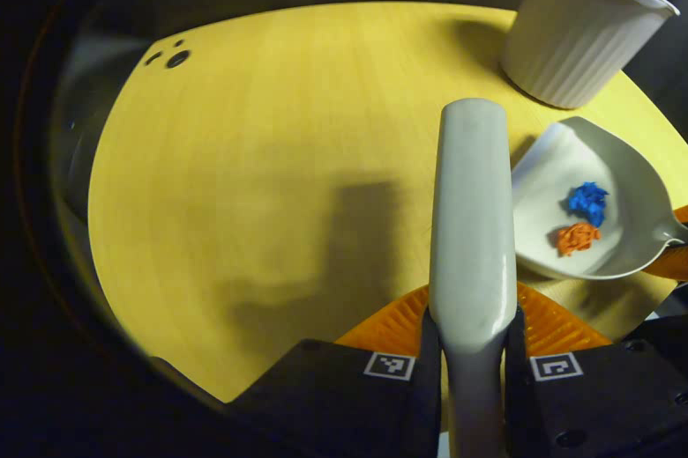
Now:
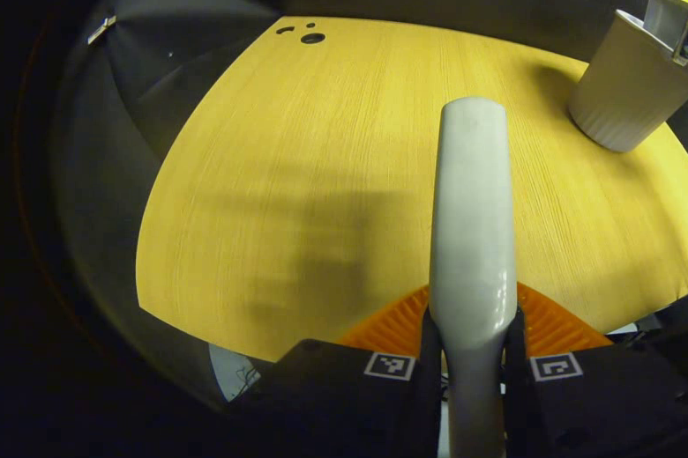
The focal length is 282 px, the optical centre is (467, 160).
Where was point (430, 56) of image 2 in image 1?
[313, 43]
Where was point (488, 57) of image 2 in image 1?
[389, 25]
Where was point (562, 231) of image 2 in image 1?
hidden
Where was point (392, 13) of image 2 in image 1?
[270, 2]
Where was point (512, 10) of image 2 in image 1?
out of view
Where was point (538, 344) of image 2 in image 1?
on the gripper
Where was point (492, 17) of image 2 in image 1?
out of view
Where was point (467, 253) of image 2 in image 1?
moved
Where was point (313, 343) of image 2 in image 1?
on the gripper
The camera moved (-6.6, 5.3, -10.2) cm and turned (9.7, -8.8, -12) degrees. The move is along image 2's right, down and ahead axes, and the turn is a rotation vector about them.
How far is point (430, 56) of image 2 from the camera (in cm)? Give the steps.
Same point in image 1: (313, 43)
Lens distortion: too large to triangulate
Depth by eye ~ 52.8 cm
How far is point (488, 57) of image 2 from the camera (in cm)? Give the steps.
Same point in image 1: (389, 25)
Lens distortion: too large to triangulate
Depth by eye ~ 58.7 cm
